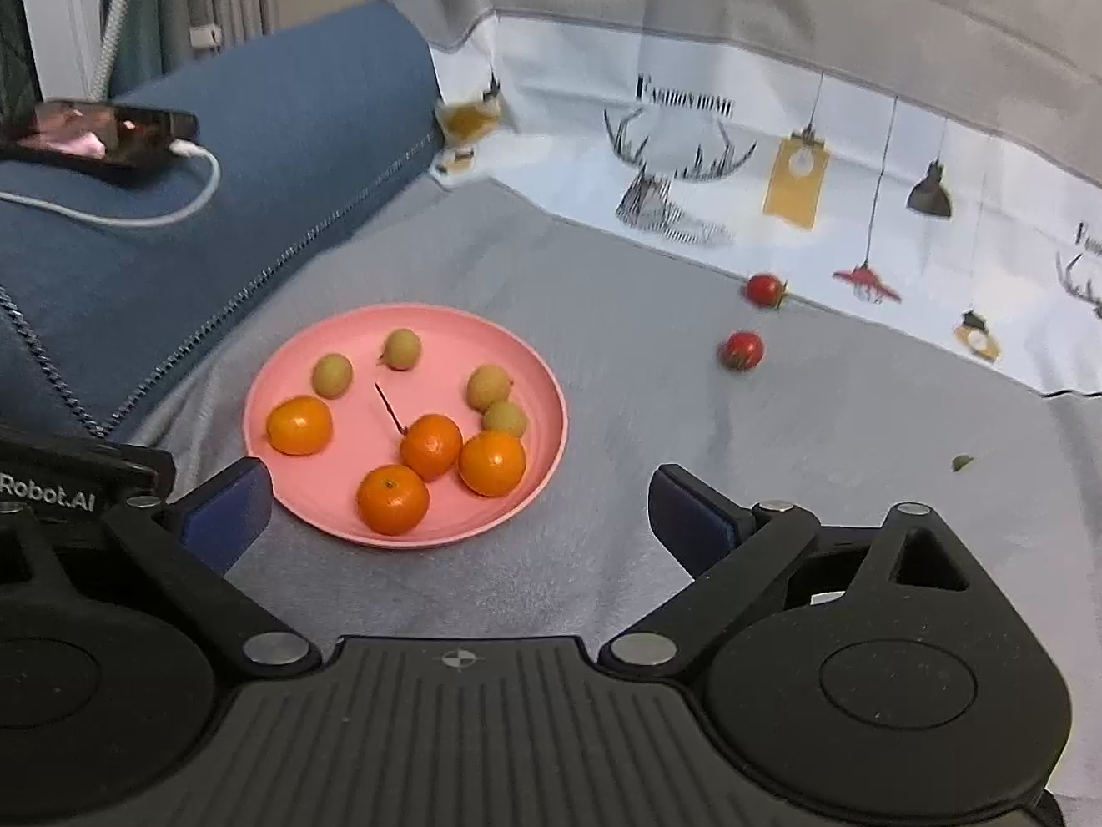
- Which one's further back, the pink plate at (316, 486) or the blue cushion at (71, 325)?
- The pink plate is more distant.
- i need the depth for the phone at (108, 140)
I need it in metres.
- About 0.352 m from the camera.
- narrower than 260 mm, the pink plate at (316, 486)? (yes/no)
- Yes
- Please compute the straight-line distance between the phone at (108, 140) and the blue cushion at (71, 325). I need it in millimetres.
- Around 131 mm, point to point.
